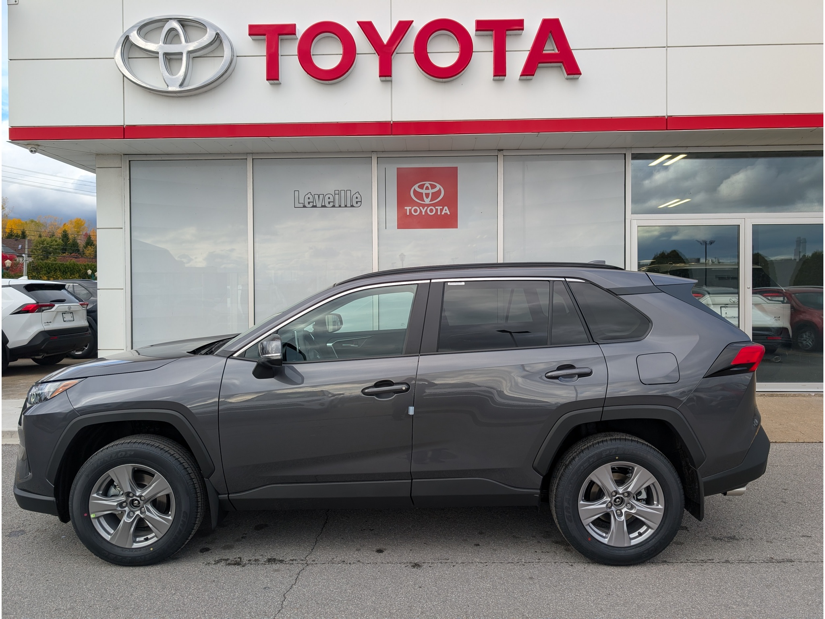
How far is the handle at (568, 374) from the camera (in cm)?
314.2
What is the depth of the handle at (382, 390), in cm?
315.1
